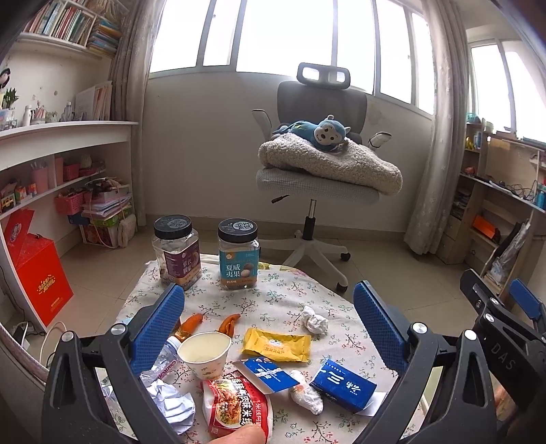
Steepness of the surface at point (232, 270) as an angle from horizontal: 88 degrees
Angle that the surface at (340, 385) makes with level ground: 2 degrees
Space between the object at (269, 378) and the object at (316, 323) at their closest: 13 cm
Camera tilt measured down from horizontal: 22 degrees
